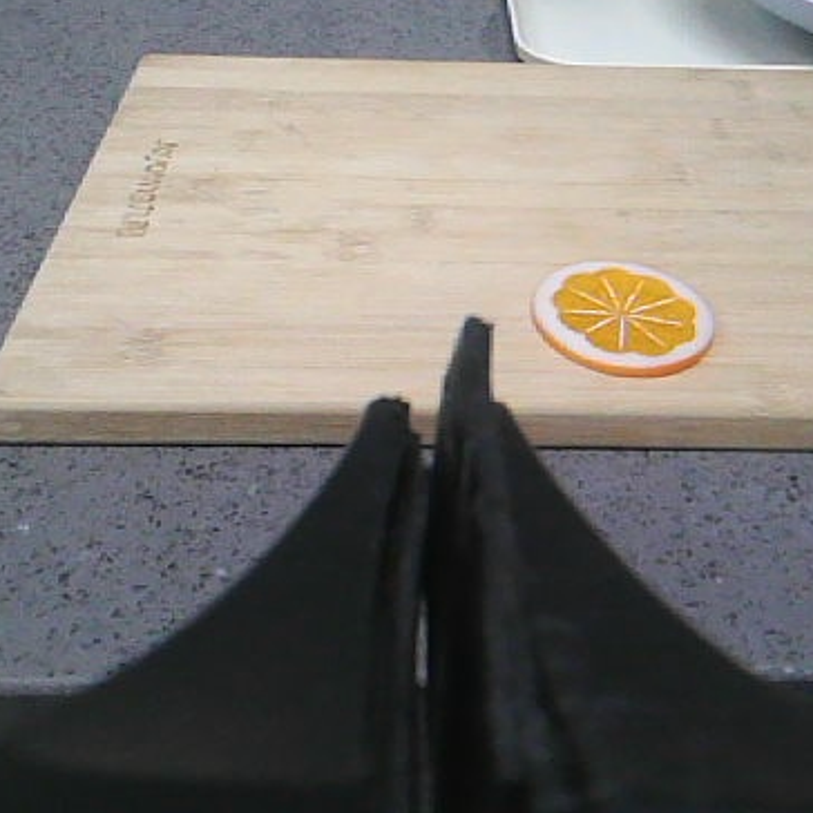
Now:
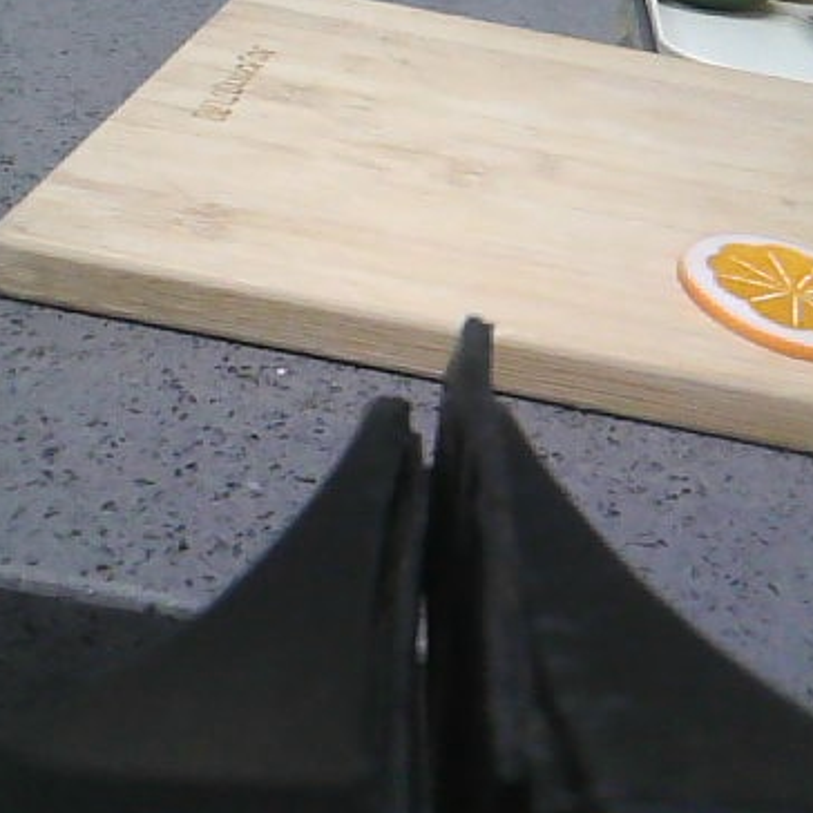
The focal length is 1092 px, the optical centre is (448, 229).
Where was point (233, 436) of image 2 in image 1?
[199, 533]
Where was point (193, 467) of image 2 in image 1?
[173, 567]
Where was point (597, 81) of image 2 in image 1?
[460, 110]
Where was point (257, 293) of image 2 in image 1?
[198, 409]
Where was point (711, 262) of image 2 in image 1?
[556, 298]
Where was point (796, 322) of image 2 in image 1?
[621, 346]
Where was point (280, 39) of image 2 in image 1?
[178, 126]
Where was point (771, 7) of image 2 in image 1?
out of view
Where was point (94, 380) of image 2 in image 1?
[85, 506]
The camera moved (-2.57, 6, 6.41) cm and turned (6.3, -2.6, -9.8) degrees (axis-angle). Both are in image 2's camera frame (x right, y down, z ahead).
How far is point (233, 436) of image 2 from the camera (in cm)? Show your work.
Match in image 1: (199, 533)
Lens distortion: small
With the camera's turn undone = (199, 533) rotated by (-6.3, 2.6, 9.8) degrees = (183, 618)
Disparity in y = 618 − 436 = 182 px
Pixels from centre = 618 − 229 = 389 px
Depth = (focal length × move down − pixels from centre × move ahead) / disparity = (1092 × 6 − 389 × 6.41) / 182 = (6552 − 2493.49) / 182 = 4058.51 / 182 = 22.3 cm
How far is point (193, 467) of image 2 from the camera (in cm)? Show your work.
Match in image 1: (173, 567)
Lens distortion: small
With the camera's turn undone = (173, 567) rotated by (-6.3, 2.6, 9.8) degrees = (150, 648)
Disparity in y = 648 − 467 = 181 px
Pixels from centre = 648 − 229 = 419 px
Depth = (focal length × move down − pixels from centre × move ahead) / disparity = (1092 × 6 − 419 × 6.41) / 181 = (6552 − 2685.79) / 181 = 3866.21 / 181 = 21.4 cm
